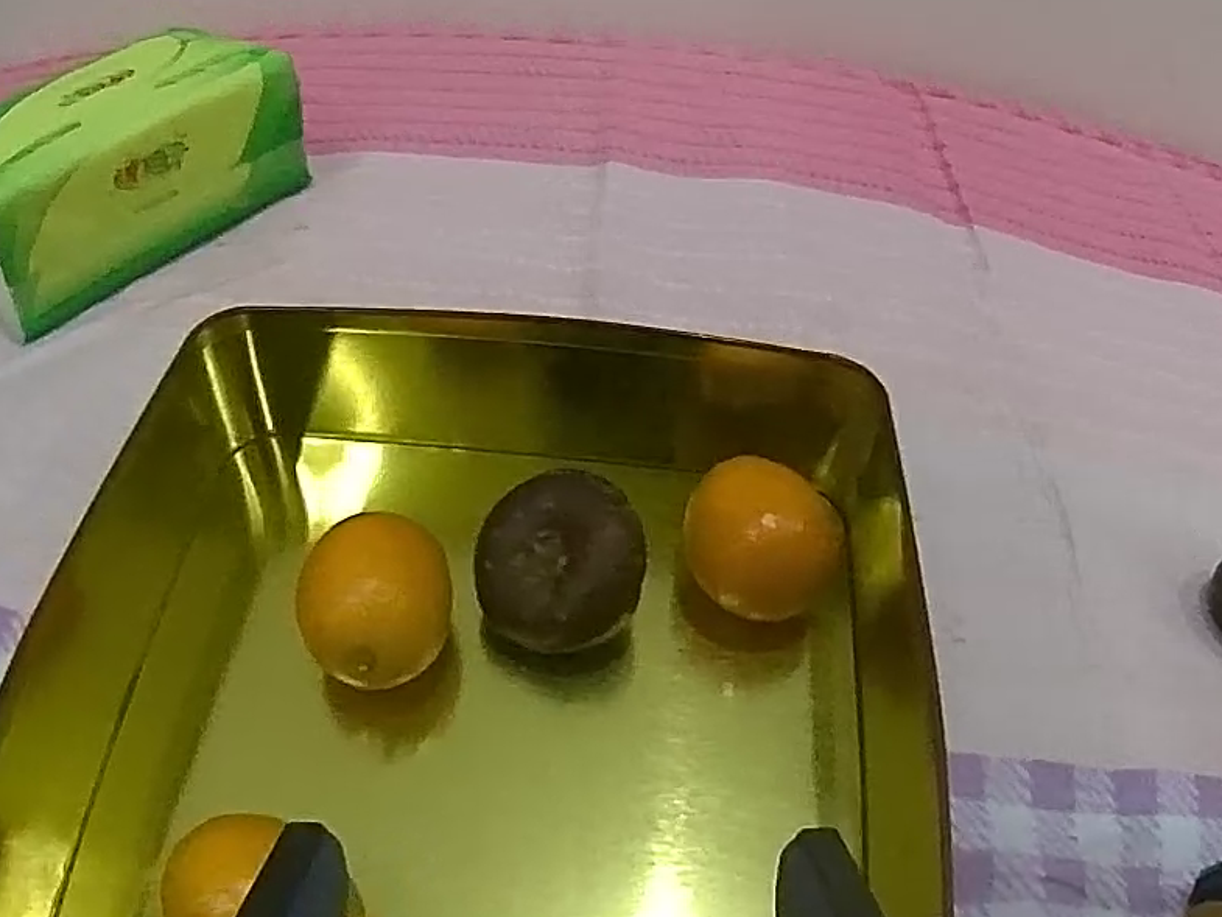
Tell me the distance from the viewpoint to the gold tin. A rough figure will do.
The depth is 8 inches.

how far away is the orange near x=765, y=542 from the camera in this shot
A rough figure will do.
It's 8 inches away.

